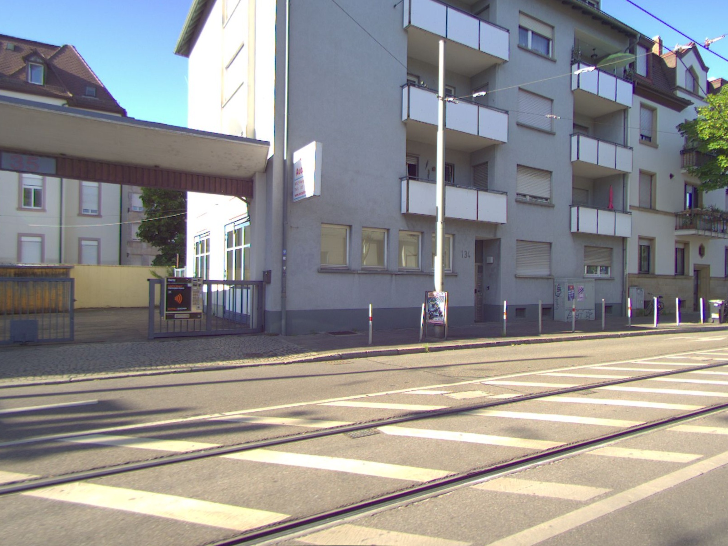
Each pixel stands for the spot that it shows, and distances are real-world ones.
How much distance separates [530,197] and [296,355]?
1279 centimetres

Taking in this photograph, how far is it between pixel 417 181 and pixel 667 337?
27.7ft

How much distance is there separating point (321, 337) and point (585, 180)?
16.9 m

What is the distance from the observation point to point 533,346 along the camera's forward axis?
448 inches

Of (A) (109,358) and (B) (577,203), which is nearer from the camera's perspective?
(A) (109,358)

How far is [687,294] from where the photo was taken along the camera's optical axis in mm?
25002

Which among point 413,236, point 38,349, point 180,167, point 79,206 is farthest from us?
point 79,206

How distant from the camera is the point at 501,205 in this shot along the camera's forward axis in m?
16.5

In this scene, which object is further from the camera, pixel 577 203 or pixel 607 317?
pixel 577 203

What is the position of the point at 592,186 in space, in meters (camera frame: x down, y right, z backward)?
(-4.02, 11.00, -22.19)

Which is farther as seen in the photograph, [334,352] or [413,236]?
[413,236]

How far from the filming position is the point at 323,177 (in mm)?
12975

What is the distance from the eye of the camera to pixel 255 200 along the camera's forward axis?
1241 centimetres

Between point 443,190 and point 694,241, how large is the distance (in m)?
18.7

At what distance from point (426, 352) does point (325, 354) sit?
232 cm

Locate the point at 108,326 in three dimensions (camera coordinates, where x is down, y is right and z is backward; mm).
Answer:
(1494, -7401, -12654)

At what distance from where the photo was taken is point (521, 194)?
17.9 m

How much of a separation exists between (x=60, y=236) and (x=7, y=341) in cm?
2287

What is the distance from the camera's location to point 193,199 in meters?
20.1

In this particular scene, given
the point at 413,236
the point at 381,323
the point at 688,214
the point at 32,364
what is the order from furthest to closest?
the point at 688,214, the point at 413,236, the point at 381,323, the point at 32,364

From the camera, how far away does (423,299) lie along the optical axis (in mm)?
12669

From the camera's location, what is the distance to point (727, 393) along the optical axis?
6407 millimetres

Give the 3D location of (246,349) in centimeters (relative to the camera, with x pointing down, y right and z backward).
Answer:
(160, -256, -964)
